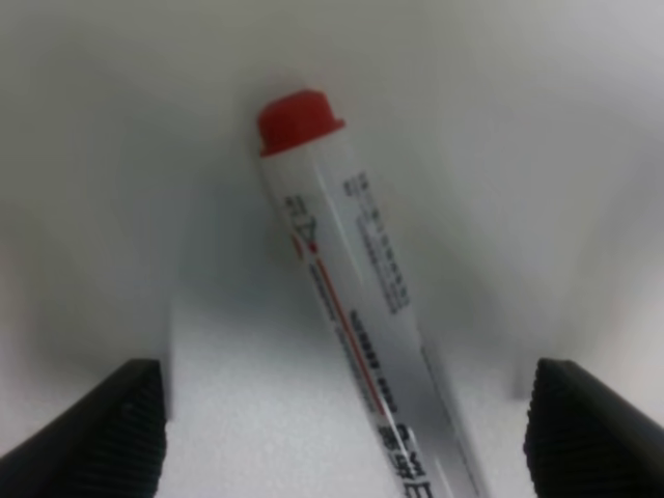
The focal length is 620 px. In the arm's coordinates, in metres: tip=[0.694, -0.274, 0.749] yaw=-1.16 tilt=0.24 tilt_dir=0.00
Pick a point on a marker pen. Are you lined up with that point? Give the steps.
Marker pen: at (353, 281)
Where the gripper would land: (353, 413)
Gap right in the image ≈ -0.001 m
Gap up in the image ≈ 0.028 m
Image right, in the arm's axes = (cos(yaw), sin(yaw)) = (cos(-1.16), sin(-1.16)) = (0.399, -0.917)
Image up, in the arm's axes = (-sin(yaw), cos(yaw)) = (0.917, 0.399)
Move = gap right · image right + gap up · image up = -0.001 · (0.399, -0.917) + 0.028 · (0.917, 0.399) = (0.025, 0.012) m
Target = tip + move = (0.694, -0.274) + (0.025, 0.012) = (0.719, -0.262) m
Length of the move = √(0.025² + 0.012²) = 0.028 m
Lined up (within 0.02 m)? 0.028 ≥ 0.02, so no
